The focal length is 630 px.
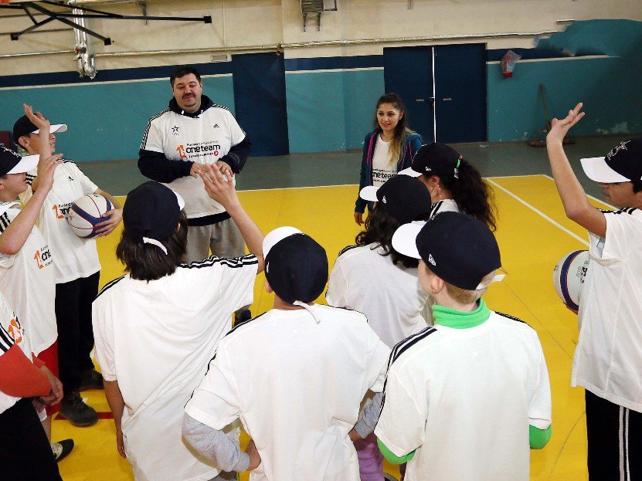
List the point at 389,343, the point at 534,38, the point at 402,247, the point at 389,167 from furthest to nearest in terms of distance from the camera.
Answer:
the point at 534,38 → the point at 389,167 → the point at 389,343 → the point at 402,247

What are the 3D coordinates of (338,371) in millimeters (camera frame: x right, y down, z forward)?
(60, 449, 2154)

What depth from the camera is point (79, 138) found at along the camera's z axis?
1541 cm

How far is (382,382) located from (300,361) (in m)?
0.39

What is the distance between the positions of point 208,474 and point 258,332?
90 cm

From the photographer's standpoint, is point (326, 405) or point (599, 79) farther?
point (599, 79)

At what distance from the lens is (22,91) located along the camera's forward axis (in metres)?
15.3

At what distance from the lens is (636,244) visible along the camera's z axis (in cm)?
260

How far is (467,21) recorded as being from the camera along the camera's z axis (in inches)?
580

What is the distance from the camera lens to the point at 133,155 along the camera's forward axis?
51.0 feet

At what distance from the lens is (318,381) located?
2122 mm

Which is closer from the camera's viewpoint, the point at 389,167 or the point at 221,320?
the point at 221,320

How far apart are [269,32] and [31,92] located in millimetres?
6091

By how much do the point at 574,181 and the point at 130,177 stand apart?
11.8 meters

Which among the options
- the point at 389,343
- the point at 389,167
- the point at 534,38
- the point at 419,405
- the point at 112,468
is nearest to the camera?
the point at 419,405

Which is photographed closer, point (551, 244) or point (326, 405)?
point (326, 405)

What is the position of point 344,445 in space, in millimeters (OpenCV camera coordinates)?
(83, 737, 2258)

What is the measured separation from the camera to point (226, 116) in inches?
203

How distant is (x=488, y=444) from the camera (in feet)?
6.68

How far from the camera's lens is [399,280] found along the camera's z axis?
2.91 meters

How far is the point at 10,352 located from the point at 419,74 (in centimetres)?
1388

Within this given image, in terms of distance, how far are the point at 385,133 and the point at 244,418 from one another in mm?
3576

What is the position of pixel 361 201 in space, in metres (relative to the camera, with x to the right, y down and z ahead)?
(0.34, -0.33, 5.34)
